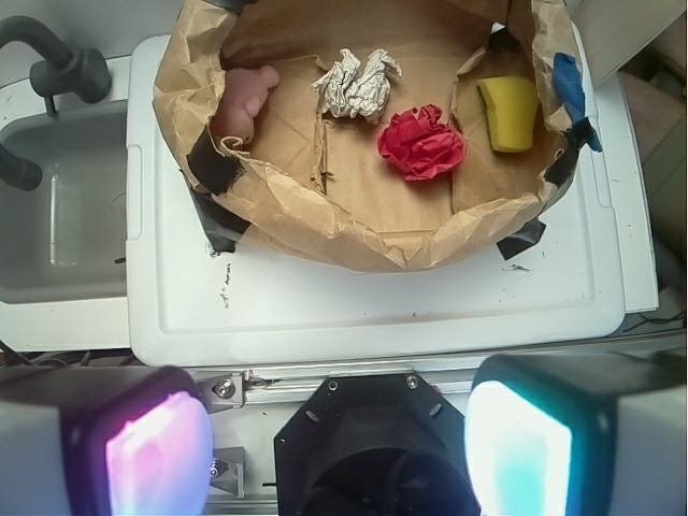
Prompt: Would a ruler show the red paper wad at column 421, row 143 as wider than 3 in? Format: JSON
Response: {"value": false}

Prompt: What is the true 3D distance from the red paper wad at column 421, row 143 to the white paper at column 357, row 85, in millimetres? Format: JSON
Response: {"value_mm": 64}

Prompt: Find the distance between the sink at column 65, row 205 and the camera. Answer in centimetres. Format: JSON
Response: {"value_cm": 37.5}

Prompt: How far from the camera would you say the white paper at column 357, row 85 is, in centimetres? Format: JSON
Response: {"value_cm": 25.6}

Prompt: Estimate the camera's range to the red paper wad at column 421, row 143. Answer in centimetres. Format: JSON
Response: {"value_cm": 24.8}

